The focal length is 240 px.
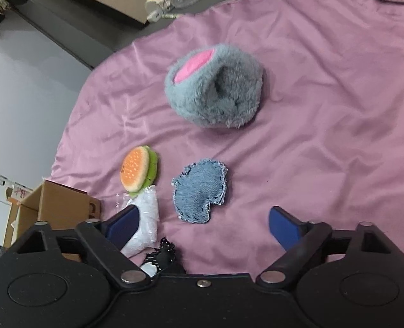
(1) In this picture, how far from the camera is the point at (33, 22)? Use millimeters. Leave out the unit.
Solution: 1018
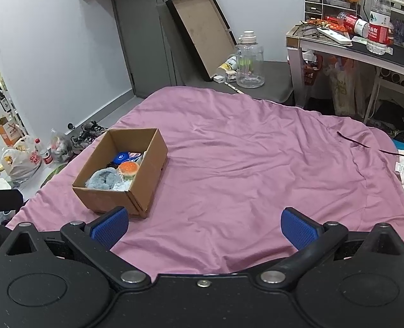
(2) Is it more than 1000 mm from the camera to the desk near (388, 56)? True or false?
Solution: False
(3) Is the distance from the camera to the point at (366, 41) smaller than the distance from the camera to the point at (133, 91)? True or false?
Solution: True
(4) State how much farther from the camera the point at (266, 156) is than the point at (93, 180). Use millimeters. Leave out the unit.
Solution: 84
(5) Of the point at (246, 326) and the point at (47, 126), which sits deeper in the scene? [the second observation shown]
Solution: point at (47, 126)
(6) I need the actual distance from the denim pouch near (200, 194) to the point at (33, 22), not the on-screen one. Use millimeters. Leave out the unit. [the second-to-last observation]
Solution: 1626
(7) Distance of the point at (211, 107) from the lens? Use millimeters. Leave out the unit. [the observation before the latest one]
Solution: 208
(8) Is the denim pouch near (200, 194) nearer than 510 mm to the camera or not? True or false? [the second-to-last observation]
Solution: True
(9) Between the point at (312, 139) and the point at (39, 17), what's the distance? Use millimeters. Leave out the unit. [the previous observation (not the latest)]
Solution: 1604
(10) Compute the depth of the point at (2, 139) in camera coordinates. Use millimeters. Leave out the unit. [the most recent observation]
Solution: 1554
